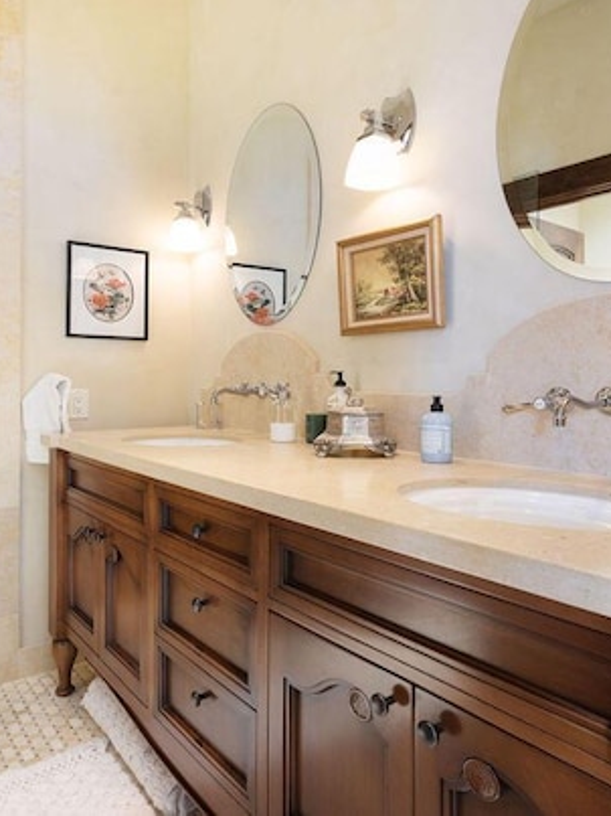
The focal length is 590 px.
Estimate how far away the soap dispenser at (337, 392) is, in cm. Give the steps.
Edge pixels: (341, 371), (335, 410)
True size ≈ 10.1 cm
Size in the image = √((341 − 335)² + (410 − 371)²) = 39 px
Distance from the camera = focal length × true size ÷ size in the image = 590 × 10.1 ÷ 39 = 152.8 cm
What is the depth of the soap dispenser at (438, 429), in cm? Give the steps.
Edge pixels: (435, 395), (437, 464)
True size ≈ 15.5 cm
Size in the image = √((437 − 435)² + (464 − 395)²) = 69 px
Distance from the camera = focal length × true size ÷ size in the image = 590 × 15.5 ÷ 69 = 132.5 cm
